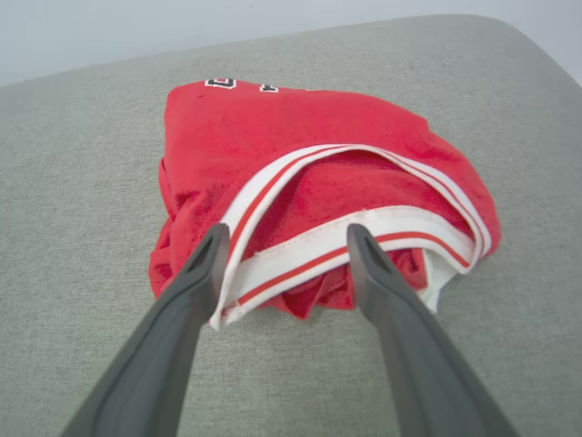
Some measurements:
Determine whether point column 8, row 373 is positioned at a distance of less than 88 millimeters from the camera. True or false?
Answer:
False
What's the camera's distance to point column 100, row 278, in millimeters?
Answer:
202 millimeters
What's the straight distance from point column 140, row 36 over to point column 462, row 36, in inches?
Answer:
20.9 inches
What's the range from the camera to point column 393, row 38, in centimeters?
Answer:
34.1 centimeters
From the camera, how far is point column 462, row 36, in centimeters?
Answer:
33.2 centimeters
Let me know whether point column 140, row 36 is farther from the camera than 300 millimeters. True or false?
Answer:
True
